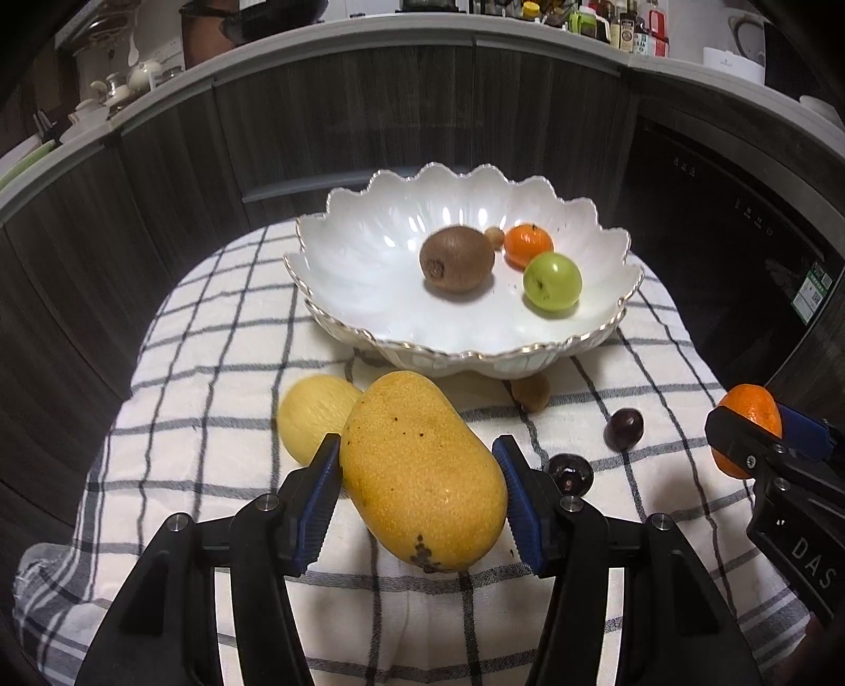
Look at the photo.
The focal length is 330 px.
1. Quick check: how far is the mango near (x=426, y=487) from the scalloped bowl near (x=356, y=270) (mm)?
242 mm
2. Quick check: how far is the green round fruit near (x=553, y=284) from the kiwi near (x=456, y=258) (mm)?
77 mm
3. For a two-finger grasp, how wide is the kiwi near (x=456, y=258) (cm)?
Just about 6 cm.
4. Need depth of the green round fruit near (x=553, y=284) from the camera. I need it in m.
It's about 0.23 m away.
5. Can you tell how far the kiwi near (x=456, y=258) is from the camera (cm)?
Close to 24 cm.
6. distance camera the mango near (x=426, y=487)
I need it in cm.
9 cm, roughly.
